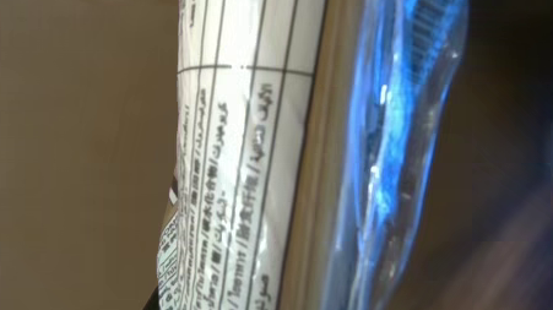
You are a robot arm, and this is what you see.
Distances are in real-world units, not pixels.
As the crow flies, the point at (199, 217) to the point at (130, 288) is 20.2cm.
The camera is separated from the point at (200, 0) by 6.1cm.
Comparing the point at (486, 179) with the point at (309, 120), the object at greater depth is the point at (486, 179).
